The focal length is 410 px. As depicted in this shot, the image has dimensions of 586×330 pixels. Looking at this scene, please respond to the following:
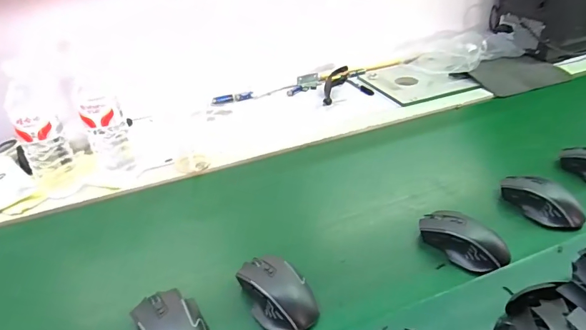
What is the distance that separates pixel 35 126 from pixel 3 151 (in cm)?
25.1

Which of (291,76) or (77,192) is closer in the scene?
(77,192)

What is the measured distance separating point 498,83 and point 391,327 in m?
0.734

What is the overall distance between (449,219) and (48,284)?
0.636 m

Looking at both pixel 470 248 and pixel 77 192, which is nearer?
pixel 470 248

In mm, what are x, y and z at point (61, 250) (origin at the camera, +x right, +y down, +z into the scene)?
(-391, 144, 697)

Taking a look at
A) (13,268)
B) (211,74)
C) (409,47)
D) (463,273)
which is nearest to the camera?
(463,273)

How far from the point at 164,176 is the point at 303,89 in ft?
1.451

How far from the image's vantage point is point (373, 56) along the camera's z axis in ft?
3.604

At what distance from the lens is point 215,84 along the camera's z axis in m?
1.028

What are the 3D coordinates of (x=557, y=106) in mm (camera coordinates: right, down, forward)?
(556, -124, 870)

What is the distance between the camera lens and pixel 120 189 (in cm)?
72.2

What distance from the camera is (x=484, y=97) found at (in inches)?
36.63

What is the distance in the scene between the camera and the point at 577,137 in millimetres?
780

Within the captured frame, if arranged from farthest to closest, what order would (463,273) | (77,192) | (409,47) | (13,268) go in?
(409,47), (77,192), (13,268), (463,273)

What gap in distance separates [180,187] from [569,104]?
32.03 inches

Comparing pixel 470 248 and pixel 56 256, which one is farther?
pixel 56 256

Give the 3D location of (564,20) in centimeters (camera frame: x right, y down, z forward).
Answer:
(66.6, -35.5, 101.4)

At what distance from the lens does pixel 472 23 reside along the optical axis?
115.4cm

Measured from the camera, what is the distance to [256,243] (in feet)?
2.267

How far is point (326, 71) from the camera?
3.503 ft

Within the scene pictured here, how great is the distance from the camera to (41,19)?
31.64 inches

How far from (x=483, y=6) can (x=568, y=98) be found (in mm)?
385
